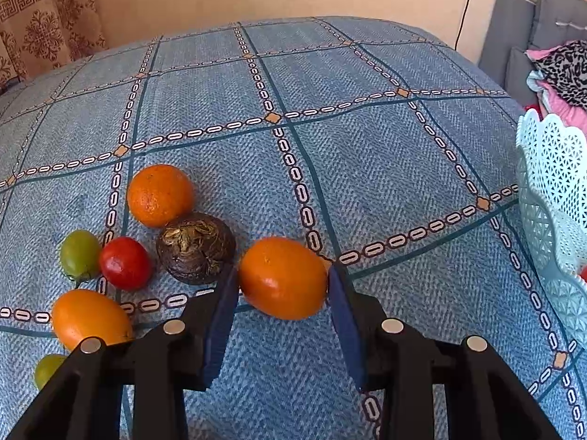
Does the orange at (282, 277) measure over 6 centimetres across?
nope

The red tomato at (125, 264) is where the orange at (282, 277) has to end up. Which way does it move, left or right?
left

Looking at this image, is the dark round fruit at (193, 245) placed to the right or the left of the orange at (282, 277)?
left

